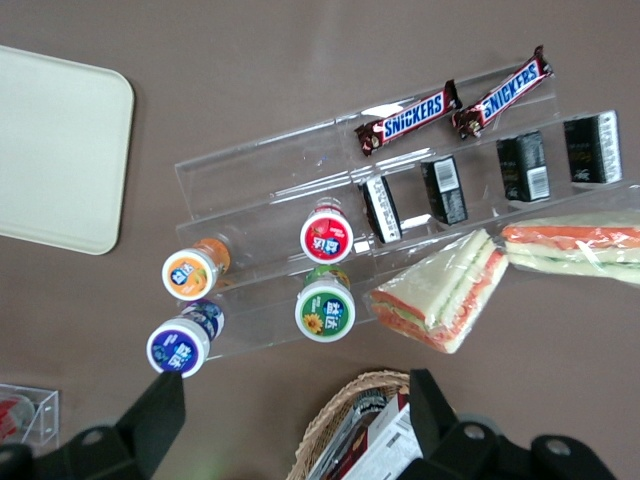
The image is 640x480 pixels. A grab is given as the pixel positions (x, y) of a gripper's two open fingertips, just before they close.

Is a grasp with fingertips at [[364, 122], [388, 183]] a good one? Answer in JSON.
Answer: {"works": false, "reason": "off_balance"}

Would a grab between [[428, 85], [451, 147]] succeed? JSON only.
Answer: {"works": true}

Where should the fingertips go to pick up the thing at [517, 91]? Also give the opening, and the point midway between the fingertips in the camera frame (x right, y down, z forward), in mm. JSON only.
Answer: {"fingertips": [[441, 80], [462, 144]], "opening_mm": 90, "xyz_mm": [173, -173, 520]}

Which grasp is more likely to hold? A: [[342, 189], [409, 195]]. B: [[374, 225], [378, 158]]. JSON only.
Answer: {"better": "A", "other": "finger_hits_object"}

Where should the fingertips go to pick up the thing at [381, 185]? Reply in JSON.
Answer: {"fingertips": [[350, 187], [408, 228]]}

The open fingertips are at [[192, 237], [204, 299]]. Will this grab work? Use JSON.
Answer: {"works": true}

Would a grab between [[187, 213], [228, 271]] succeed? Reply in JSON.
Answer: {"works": false, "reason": "slips"}

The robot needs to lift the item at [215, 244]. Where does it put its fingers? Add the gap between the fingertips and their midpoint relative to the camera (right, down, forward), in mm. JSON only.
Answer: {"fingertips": [[179, 240], [224, 298]], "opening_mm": 83, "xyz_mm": [-139, 34, 438]}

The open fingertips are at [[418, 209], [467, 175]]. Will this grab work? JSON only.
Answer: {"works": true}

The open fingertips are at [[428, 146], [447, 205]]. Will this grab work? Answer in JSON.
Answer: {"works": false, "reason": "finger_hits_object"}

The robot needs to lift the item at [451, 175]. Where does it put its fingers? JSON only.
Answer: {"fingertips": [[421, 199], [463, 185]]}

